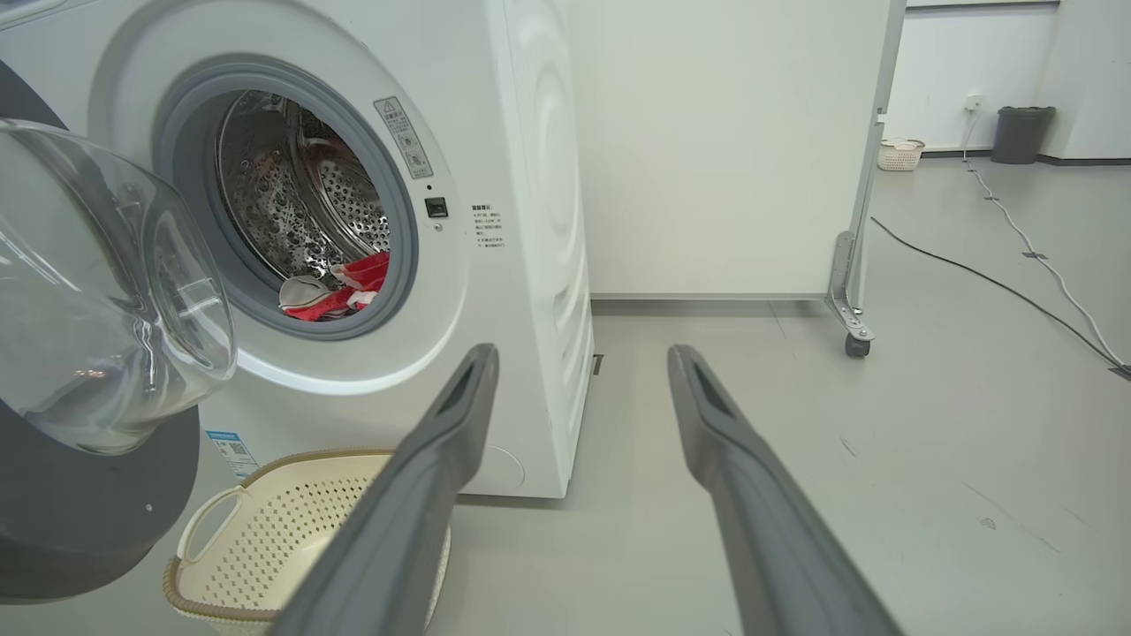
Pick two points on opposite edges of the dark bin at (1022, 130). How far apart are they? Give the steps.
Real size ≈ 27.2 cm
Edges: (1017, 163), (1027, 107)
Size in pixels = sqrt((1027 - 1017)^2 + (163 - 107)^2) = 57 px
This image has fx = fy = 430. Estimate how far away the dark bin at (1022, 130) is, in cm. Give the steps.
Distance from the camera = focal length * real size / size in pixels = 430 * 27.2 / 57 = 205.2 cm
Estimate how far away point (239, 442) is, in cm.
67.9
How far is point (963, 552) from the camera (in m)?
0.52
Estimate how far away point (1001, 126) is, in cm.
217.8
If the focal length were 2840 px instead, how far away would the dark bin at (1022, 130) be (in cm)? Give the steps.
Distance from the camera = focal length * real size / size in pixels = 2840 * 27.2 / 57 = 1355.2 cm
